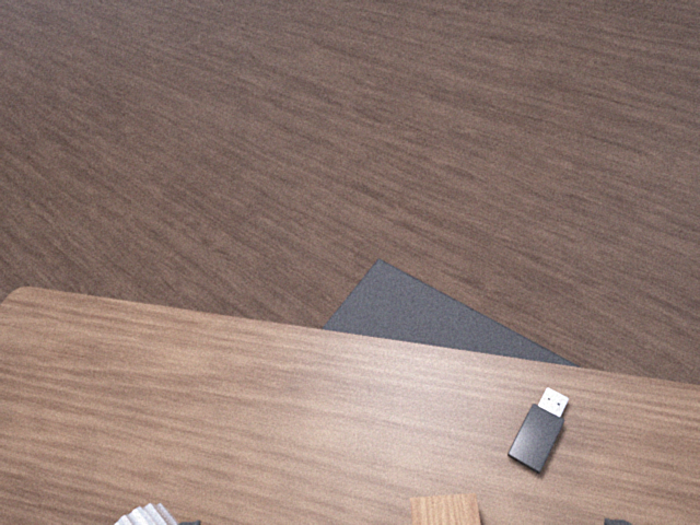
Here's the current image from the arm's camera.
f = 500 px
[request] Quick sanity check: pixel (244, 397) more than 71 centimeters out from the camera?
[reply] no
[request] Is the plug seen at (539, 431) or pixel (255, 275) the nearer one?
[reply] the plug seen at (539, 431)
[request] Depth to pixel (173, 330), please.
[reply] about 36.5 centimeters
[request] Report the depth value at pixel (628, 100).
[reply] about 137.8 centimeters
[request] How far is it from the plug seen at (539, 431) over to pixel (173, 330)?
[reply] about 25.2 centimeters
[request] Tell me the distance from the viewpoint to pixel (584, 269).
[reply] about 114.3 centimeters
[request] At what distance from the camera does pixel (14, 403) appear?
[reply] about 36.2 centimeters
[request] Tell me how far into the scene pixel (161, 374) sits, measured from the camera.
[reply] about 34.7 centimeters
